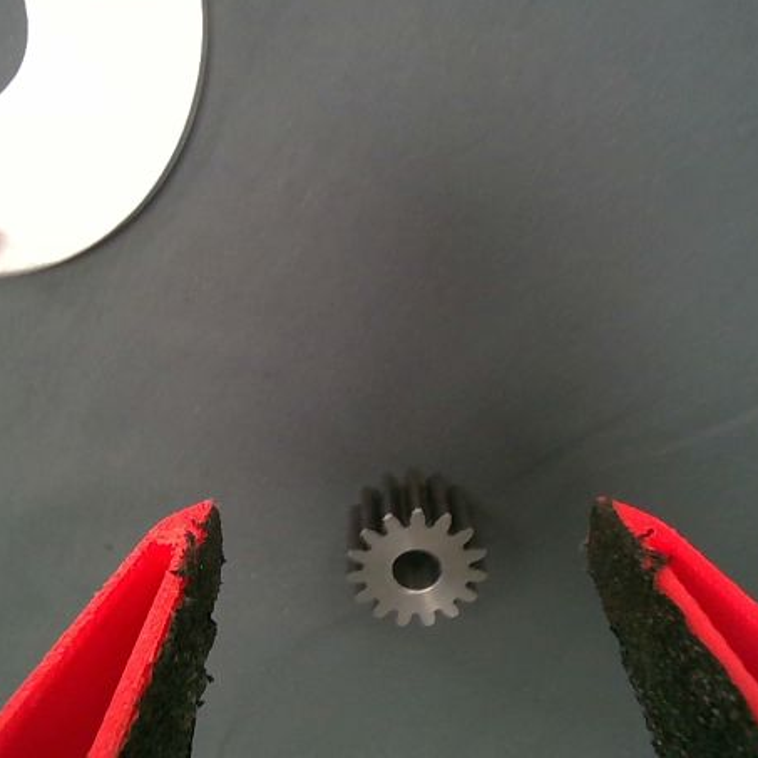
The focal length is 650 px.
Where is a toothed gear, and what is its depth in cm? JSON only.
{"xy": [414, 532], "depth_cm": 18.8}
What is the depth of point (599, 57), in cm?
16.9
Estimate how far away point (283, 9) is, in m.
0.17
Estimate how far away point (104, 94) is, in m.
0.17
